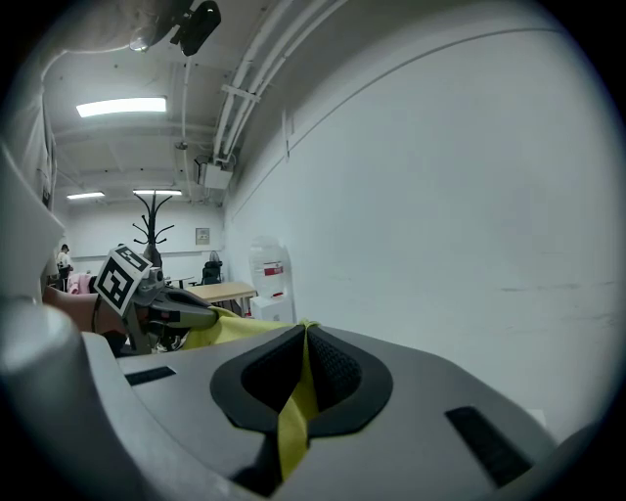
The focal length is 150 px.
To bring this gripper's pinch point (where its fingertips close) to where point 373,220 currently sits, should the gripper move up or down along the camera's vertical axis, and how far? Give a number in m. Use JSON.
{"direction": "up", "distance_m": 0.193}

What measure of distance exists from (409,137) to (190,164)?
3668 mm

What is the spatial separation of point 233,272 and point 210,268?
0.56 metres

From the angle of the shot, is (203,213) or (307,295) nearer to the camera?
(307,295)

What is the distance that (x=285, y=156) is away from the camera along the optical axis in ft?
4.05

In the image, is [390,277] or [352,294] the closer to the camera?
[390,277]

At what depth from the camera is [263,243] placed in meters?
1.16

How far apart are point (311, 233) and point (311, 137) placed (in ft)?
2.41

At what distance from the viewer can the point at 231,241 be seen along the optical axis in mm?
3393

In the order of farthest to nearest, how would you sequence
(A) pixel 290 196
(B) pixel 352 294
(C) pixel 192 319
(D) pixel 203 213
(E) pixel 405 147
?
(D) pixel 203 213, (A) pixel 290 196, (B) pixel 352 294, (E) pixel 405 147, (C) pixel 192 319

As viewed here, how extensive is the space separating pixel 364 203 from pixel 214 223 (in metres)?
5.16

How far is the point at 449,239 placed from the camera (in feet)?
1.34

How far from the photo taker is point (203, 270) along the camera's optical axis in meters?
3.07

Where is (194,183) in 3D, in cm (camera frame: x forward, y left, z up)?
(293.1, 298.9, 169.0)

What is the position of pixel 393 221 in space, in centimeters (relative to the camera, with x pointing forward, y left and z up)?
(57.4, -33.8, 12.3)

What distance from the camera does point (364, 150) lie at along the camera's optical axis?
2.125 feet

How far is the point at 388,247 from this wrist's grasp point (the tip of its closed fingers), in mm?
596

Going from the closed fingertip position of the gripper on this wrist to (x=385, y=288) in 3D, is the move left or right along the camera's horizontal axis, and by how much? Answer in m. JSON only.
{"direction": "right", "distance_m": 0.329}

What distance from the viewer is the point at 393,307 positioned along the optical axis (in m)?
0.58

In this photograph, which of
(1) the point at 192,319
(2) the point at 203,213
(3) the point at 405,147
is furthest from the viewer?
(2) the point at 203,213

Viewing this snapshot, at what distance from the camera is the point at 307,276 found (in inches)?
41.44

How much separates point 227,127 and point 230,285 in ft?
8.56

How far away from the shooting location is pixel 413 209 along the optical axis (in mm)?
506

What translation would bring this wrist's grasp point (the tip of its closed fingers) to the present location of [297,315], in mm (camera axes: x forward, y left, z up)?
(1075, 125, -491)

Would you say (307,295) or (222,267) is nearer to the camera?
(307,295)

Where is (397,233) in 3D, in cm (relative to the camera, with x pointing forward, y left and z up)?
(56.3, -34.8, 7.2)

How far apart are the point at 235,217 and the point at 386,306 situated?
323.4cm
